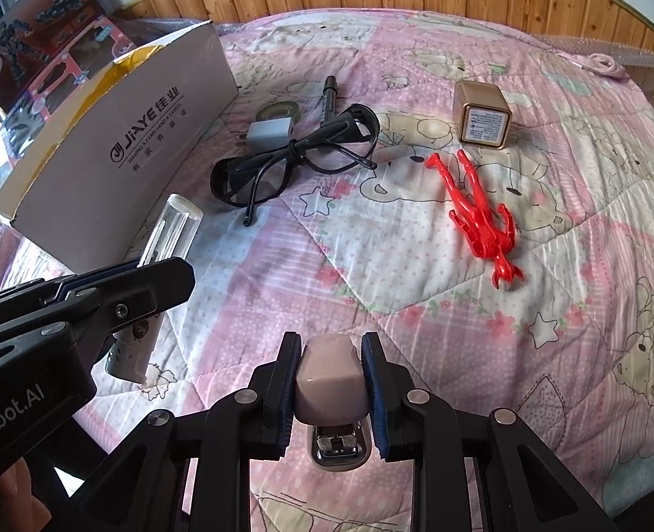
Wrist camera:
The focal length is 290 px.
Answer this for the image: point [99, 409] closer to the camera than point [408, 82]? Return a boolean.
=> true
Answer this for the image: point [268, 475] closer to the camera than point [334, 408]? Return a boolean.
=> false
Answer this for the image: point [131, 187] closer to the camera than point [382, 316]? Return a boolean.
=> false
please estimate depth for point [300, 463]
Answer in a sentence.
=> The depth is 13.7 centimeters.
